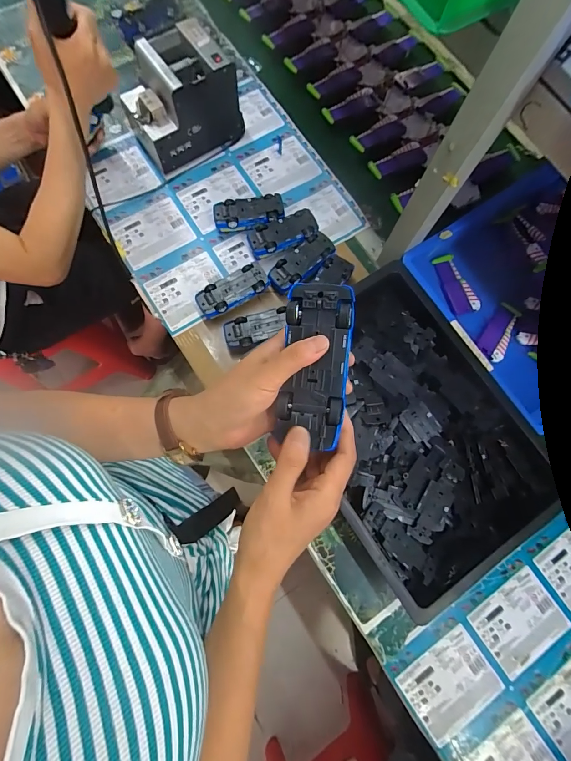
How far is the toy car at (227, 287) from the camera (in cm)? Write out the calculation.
Opposite edges: (198, 308), (265, 273)
True span ≈ 13.6 cm
Span in the image = sqrt((265 - 198)^2 + (308 - 273)^2) = 76 px
Focal length ≈ 360 px
Depth = focal length * true span / span in the image = 360 * 13.6 / 76 = 64.4 cm
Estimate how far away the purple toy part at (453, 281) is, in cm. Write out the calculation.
Opposite edges: (436, 258), (469, 312)
True span ≈ 12.4 cm
Span in the image = sqrt((469 - 436)^2 + (312 - 258)^2) = 63 px
Depth = focal length * true span / span in the image = 360 * 12.4 / 63 = 70.9 cm
